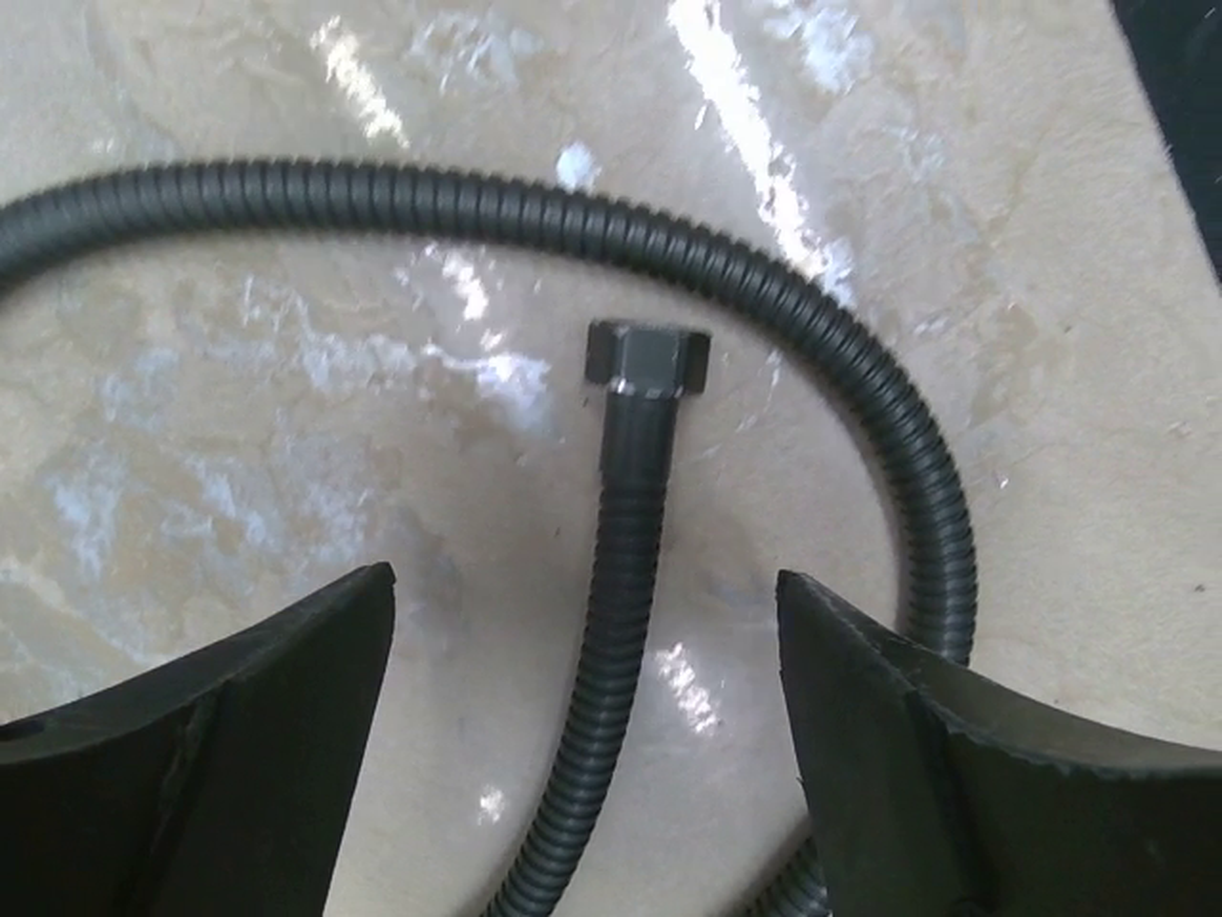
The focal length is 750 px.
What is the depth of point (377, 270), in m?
0.155
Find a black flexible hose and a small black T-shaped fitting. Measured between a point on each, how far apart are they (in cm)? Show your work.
Black flexible hose: at (79, 218), depth ~ 14.4 cm
Small black T-shaped fitting: at (646, 363), depth ~ 14.3 cm
Offset in the image plane ~ 11.4 cm
Depth offset = 14.4 - 14.3 = 0.1 cm
Straight-line distance = sqrt(offset in the image plane**2 + depth offset**2) = sqrt(11.4**2 + 0.1**2) = 11.4 cm
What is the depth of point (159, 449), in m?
0.162
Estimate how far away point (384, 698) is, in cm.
17.2
